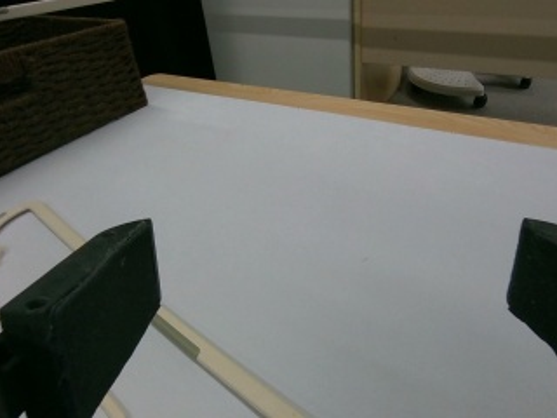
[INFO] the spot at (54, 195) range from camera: 41.0 cm
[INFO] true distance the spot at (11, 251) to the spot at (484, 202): 41.6 cm
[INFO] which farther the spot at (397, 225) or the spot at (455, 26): The spot at (455, 26)
